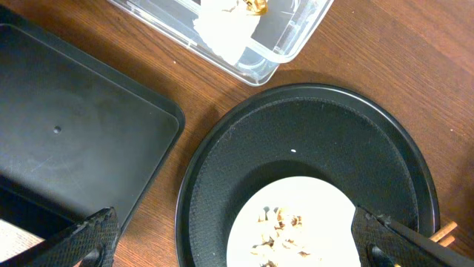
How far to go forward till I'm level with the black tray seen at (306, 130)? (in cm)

23.6 centimetres

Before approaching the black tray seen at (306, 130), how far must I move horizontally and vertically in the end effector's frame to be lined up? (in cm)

right 9.8 centimetres / down 7.1 centimetres

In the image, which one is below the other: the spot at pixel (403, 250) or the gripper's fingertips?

the spot at pixel (403, 250)

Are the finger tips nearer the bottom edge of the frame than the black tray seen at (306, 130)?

yes

